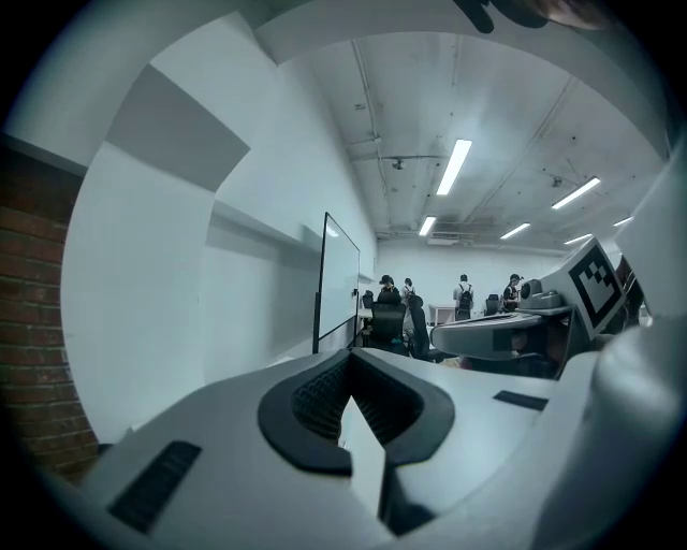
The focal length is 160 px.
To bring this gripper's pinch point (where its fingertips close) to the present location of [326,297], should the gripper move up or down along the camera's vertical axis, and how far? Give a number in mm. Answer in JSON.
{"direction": "down", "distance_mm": 126}

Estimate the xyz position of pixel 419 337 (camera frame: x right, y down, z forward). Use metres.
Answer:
(0.876, 0.771, 1.712)

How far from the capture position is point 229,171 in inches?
16.56

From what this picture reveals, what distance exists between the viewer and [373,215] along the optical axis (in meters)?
3.951

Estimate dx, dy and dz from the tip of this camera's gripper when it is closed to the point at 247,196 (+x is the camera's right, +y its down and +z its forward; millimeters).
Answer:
(-431, -386, 499)

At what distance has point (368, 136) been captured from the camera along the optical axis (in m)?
1.683

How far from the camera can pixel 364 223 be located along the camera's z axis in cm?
320.2

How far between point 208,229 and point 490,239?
630.5cm

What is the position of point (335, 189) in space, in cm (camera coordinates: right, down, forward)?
(-9.3, -88.4, 162.2)

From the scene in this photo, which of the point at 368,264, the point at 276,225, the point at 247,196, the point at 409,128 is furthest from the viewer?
the point at 368,264

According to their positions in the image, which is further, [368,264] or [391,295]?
[368,264]

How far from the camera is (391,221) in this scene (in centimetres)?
444.0

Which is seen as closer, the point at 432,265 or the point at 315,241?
the point at 315,241

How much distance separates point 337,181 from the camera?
1667 mm

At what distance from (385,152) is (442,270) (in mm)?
3811

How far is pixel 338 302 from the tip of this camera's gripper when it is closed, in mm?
1300

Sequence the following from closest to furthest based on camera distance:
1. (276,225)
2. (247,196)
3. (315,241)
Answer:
(247,196), (276,225), (315,241)

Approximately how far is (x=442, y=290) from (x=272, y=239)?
483.8cm

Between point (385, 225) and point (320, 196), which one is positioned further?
point (385, 225)

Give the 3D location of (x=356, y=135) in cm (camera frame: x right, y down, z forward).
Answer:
(16.2, -172.7, 169.2)

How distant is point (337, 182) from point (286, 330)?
62.35 inches

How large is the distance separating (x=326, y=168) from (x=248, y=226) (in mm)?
1037

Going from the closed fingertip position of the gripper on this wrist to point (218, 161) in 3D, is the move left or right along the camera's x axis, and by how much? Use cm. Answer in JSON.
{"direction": "left", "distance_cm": 39.9}

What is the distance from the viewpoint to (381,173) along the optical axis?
225.0cm

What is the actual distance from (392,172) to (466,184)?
1554mm

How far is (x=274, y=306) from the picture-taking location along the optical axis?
104.2 centimetres

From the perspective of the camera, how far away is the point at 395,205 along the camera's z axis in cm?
365.2
